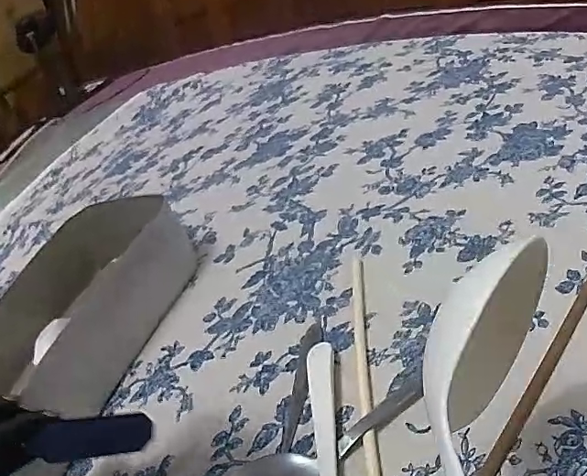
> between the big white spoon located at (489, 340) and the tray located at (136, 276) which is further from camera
The tray is further away.
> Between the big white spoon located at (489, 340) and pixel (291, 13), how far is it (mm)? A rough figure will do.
About 1470 mm.
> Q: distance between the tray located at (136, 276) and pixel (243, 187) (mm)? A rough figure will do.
Around 151 mm, point to point.
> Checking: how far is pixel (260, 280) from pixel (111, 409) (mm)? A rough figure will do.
About 120 mm, straight-line.
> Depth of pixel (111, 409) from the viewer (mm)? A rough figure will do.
About 315 mm from the camera.
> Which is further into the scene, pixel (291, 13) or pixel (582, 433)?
Pixel (291, 13) is the farther one.
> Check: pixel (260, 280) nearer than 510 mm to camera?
Yes
